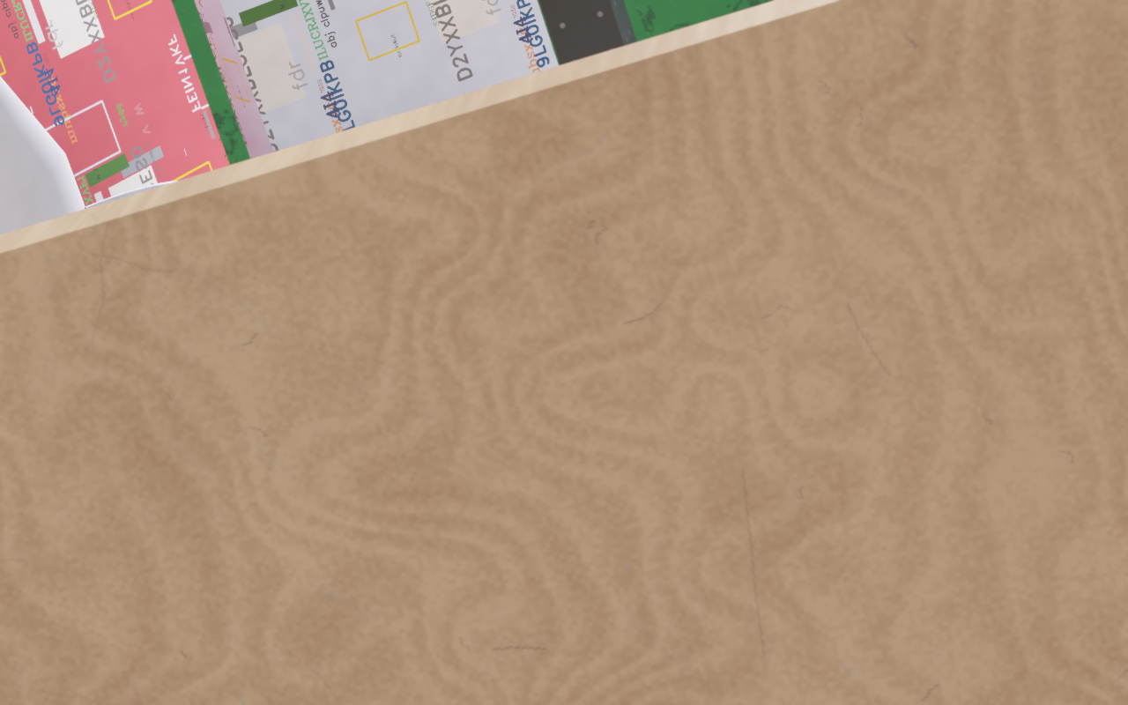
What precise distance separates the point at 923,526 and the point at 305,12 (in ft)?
3.392

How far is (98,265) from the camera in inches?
27.31

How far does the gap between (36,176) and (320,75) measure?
329 mm

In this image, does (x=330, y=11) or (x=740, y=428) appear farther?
(x=330, y=11)

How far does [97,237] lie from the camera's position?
0.692m

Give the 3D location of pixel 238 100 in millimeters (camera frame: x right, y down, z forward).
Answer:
(-161, -125, 1724)

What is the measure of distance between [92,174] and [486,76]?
22.1 centimetres

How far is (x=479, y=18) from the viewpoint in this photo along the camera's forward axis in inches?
67.76

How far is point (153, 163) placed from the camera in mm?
1832

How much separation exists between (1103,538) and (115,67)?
1.188 meters

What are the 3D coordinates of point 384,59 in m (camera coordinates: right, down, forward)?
(-0.088, -0.144, 1.708)

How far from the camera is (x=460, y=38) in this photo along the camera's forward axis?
1.719 meters

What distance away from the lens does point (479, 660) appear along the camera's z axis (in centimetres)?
71.2

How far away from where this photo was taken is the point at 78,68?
1796 millimetres

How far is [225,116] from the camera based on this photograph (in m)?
4.988

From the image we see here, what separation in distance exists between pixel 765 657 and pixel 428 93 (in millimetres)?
1034

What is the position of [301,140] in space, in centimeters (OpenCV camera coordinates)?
(-12.8, -10.4, 169.9)

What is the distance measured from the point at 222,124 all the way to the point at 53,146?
3602mm

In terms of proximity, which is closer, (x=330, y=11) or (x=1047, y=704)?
(x=1047, y=704)

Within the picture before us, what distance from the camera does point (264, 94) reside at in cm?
169.0
